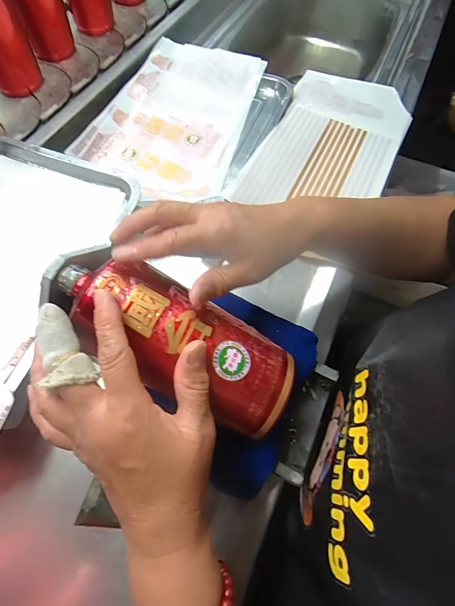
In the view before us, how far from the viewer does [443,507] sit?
16.8cm

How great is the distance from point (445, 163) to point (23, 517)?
1.69 meters

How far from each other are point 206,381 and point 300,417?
145mm

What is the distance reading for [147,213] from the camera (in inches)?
8.87

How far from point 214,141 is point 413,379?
1.375ft

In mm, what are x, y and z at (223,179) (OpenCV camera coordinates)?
(-7, -179, 425)

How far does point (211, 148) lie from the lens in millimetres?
450

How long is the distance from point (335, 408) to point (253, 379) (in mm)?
148

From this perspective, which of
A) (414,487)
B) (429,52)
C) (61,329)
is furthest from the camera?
(429,52)

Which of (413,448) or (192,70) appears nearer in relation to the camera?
(413,448)

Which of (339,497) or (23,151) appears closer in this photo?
(339,497)

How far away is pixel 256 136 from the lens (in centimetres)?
44.5

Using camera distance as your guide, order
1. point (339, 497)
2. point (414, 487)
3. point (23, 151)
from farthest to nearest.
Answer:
point (23, 151) > point (339, 497) > point (414, 487)

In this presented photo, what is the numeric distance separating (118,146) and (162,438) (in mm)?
432

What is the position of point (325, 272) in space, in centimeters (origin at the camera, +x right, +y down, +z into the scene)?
(11.4, -3.8, 36.8)

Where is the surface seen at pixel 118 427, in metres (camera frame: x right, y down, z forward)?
(-0.064, 0.071, 0.189)

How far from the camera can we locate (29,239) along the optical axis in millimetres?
366

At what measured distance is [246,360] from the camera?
9.20 inches

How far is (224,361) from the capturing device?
8.99 inches

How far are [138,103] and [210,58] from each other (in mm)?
158

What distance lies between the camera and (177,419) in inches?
8.21

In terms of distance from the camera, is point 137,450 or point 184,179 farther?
point 184,179

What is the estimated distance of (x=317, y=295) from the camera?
1.227ft
